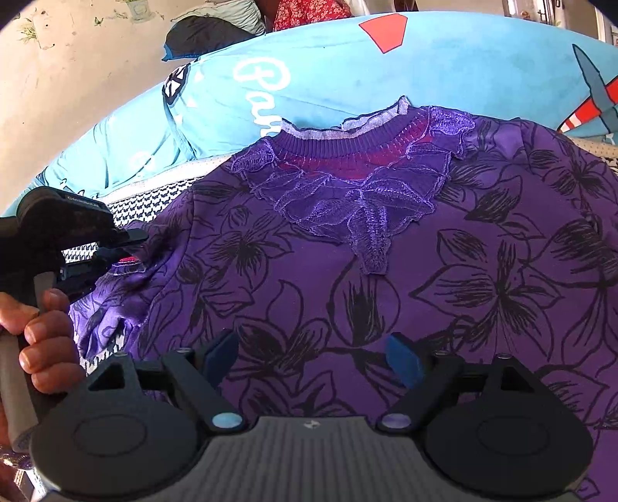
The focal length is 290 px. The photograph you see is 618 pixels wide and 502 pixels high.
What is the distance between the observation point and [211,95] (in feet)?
1.16

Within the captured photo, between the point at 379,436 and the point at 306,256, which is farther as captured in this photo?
the point at 306,256

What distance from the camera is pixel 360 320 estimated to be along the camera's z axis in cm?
17.4

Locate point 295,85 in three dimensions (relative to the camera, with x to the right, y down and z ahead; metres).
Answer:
(-0.021, -0.236, 0.318)

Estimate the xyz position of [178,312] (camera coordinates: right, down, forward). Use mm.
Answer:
(-111, 37, 221)

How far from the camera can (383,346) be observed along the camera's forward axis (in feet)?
0.52

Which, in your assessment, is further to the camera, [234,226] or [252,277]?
[234,226]

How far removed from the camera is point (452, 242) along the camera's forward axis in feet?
0.62

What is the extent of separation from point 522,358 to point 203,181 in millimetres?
347

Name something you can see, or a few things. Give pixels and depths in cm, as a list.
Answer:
- checked sofa (151, 201): 40.8 cm

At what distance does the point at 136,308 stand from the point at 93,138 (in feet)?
1.73

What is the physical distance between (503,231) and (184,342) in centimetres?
25.5

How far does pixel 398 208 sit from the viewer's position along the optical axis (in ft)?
0.73

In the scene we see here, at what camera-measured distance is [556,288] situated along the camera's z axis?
0.14 metres

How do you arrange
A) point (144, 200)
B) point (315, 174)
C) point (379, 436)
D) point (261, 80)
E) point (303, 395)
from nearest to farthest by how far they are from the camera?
point (379, 436) < point (303, 395) < point (315, 174) < point (261, 80) < point (144, 200)

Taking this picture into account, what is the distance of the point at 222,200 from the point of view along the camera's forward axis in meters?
0.31

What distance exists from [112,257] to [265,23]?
142.5 centimetres

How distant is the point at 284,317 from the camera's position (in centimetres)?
19.0
